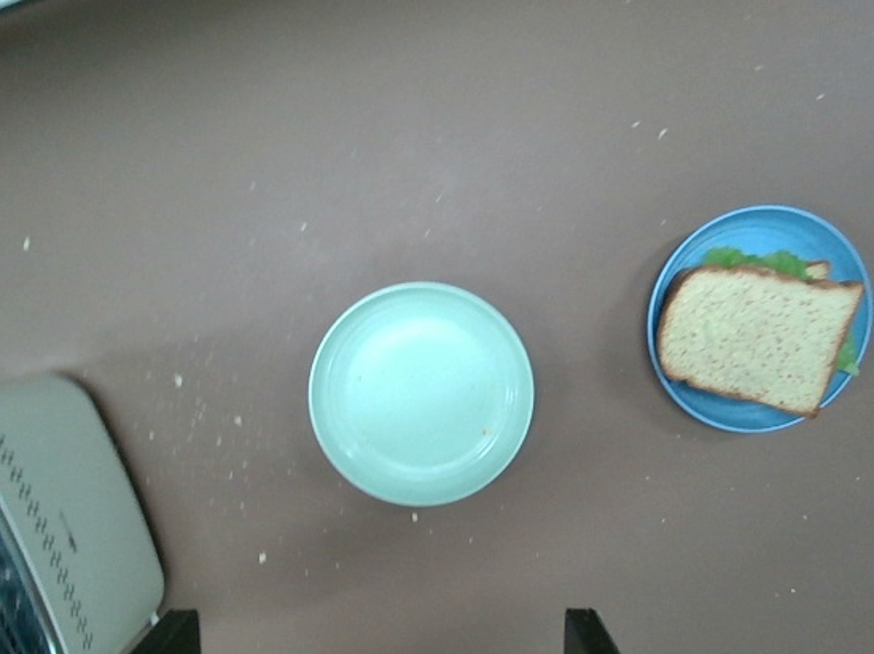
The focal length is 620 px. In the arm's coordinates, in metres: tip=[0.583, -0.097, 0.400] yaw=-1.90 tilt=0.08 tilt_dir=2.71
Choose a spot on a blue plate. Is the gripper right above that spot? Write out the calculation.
Blue plate: pixel (421, 381)
Where the gripper would land: (415, 383)
Gap right in the image ≈ 0.004 m
Gap up in the image ≈ 0.003 m
Image right, in the arm's axes = (cos(yaw), sin(yaw)) = (cos(-1.90), sin(-1.90)) = (-0.323, -0.946)
Image up, in the arm's axes = (-sin(yaw), cos(yaw)) = (0.946, -0.323)
Move = gap right * image right + gap up * image up = 0.004 * (-0.323, -0.946) + 0.003 * (0.946, -0.323) = (0.002, -0.005) m
Goal = tip + move = (0.583, -0.097) + (0.002, -0.005) = (0.585, -0.102) m
Length of the move = sqrt(0.002^2 + (-0.005)^2) = 0.005 m
Lined up (within 0.02 m)? 0.005 < 0.02, so yes
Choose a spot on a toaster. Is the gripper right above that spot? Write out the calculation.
Toaster: pixel (39, 576)
Where the gripper would land: (415, 383)
Gap right in the image ≈ -0.254 m
Gap up in the image ≈ -0.100 m
Image right, in the arm's axes = (cos(yaw), sin(yaw)) = (cos(-1.90), sin(-1.90)) = (-0.323, -0.946)
Image up, in the arm's axes = (-sin(yaw), cos(yaw)) = (0.946, -0.323)
Move = gap right * image right + gap up * image up = -0.254 * (-0.323, -0.946) + (-0.100) * (0.946, -0.323) = (-0.013, 0.273) m
Goal = tip + move = (0.583, -0.097) + (-0.013, 0.273) = (0.570, 0.176) m
Length of the move = sqrt((-0.013)^2 + 0.273^2) = 0.273 m
Lined up (within 0.02 m)? 0.273 >= 0.02, so no
